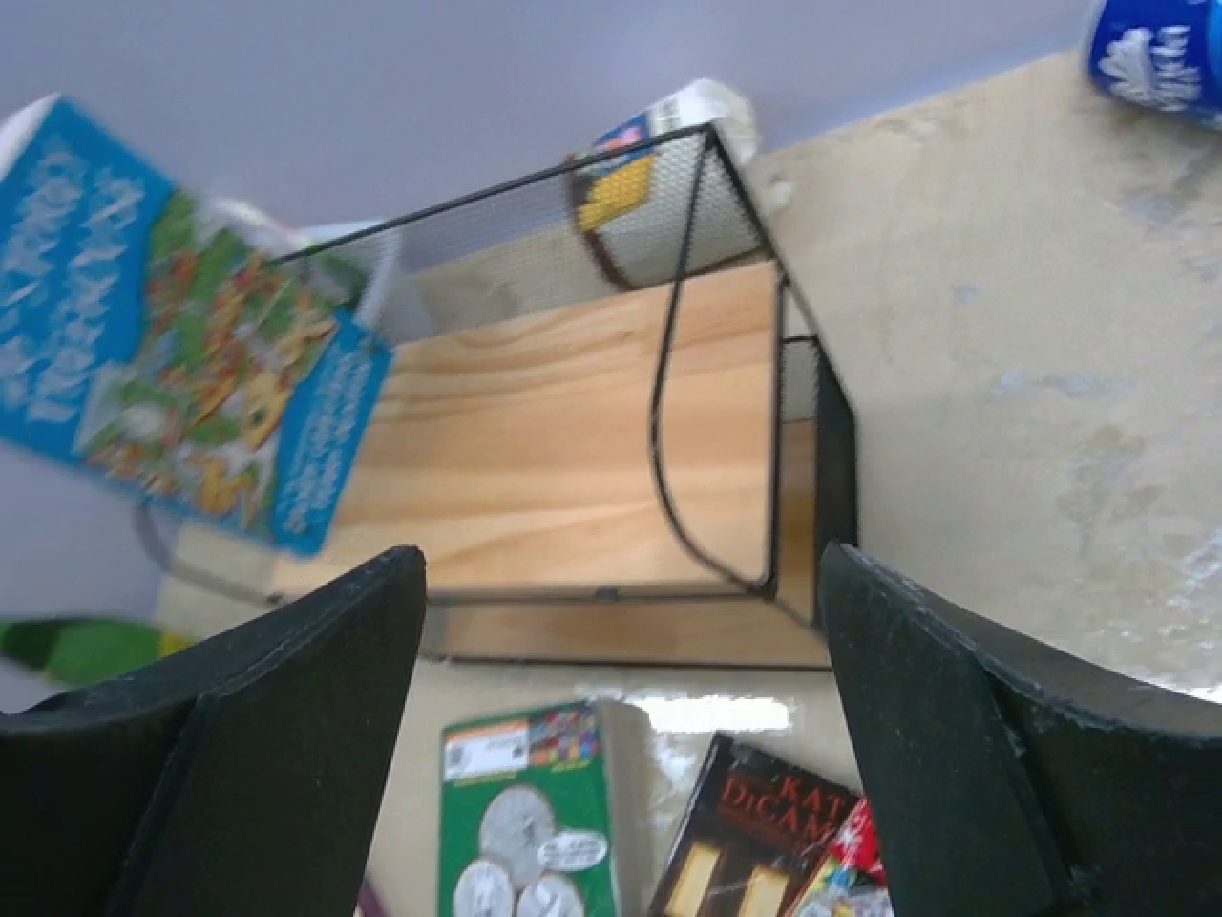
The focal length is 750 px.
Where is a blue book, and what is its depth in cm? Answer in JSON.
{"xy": [180, 367], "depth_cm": 33.7}
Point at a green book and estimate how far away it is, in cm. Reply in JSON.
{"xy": [545, 839], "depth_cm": 43.4}
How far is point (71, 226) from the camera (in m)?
0.297
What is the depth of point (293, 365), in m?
0.388
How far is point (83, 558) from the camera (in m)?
0.720
